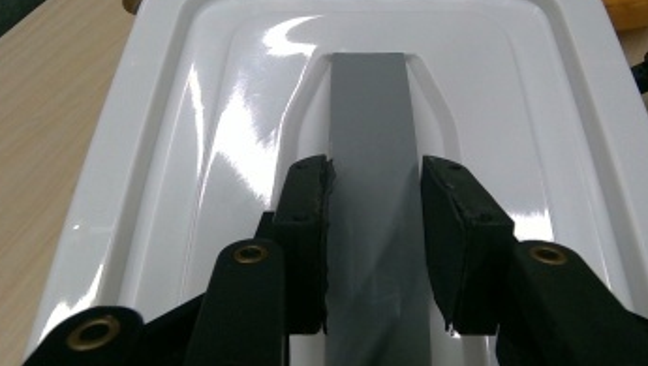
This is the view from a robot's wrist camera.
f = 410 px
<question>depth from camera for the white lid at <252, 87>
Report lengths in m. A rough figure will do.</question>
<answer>Depth: 0.18 meters.</answer>
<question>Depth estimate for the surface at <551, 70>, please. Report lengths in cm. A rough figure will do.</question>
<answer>Roughly 18 centimeters from the viewpoint.</answer>
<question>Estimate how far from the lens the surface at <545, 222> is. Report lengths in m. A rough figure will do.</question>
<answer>Roughly 0.14 meters.</answer>
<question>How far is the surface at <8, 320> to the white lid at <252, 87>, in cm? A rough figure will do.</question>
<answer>Looks like 21 centimeters.</answer>
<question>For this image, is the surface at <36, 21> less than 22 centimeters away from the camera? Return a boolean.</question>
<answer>false</answer>
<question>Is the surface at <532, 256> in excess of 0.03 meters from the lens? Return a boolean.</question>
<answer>true</answer>
